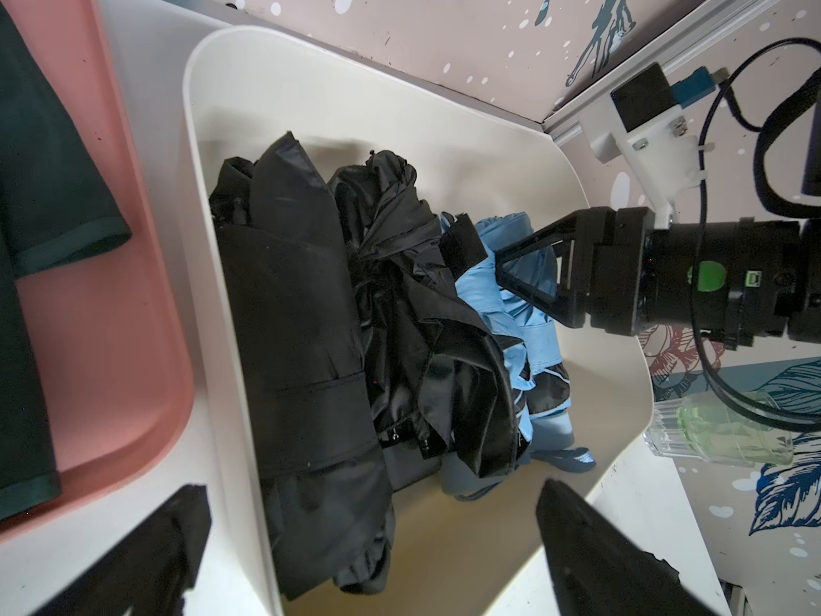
Tool tip moves 0.03 meters along its heading. Still short of the pink tray at pixel (101,317) afterwards?
Yes
In the photo, does the pink tray at pixel (101,317) appear to the left of the hand?
Yes
To point my fingers straight at the pink tray at pixel (101,317), up or down in my image? Answer in a sentence.
In this camera frame, the fingers aim at the pink tray at pixel (101,317) once they move up.
